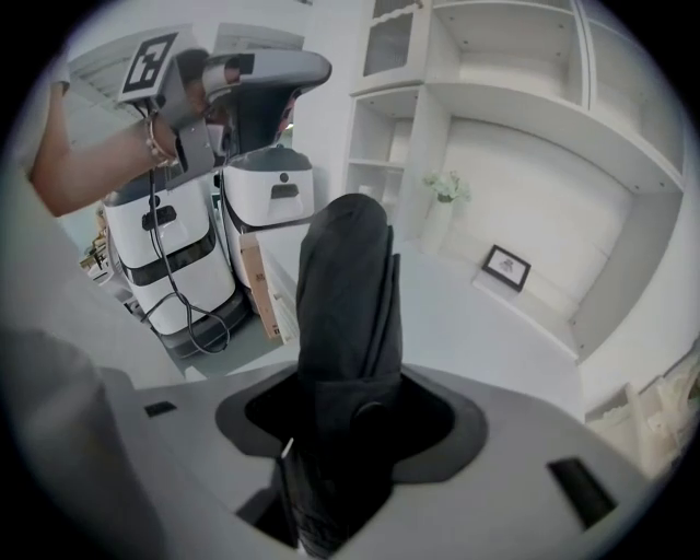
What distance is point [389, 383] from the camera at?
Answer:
83 mm
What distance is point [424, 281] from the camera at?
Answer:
390 mm
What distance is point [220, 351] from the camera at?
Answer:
840 mm
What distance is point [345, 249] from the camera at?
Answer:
96 mm
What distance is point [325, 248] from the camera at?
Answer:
98 mm
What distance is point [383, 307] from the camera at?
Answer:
94 mm
